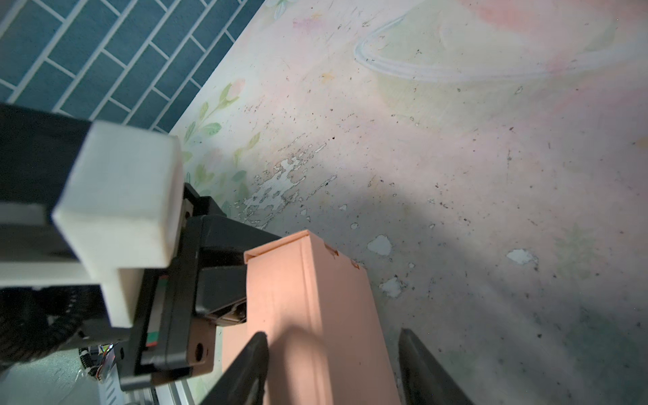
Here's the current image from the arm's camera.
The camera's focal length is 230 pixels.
Tell me how much farther the gripper must advance to line up with the brown cardboard box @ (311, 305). In millimetres, please. Format: JSON
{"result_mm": 9}
Tell me the up/down offset of the brown cardboard box relative to the end effector's line of sight in the wrist image. In millimetres, please. Format: JSON Use signs: + is down.
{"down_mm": -10}
teleop check: sideways distance from claw to the brown cardboard box? In millimetres, please. Format: JSON Positive means right.
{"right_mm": -6}
